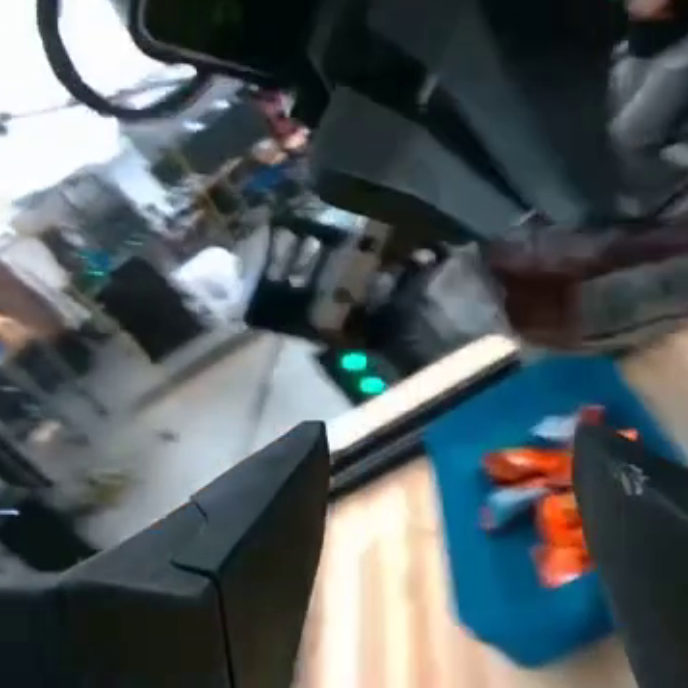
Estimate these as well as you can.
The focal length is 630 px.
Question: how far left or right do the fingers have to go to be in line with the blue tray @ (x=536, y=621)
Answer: Right by 3.1in

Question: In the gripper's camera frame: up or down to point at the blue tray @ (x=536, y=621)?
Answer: Down

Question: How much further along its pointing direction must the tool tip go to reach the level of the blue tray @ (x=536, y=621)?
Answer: About 8.9in

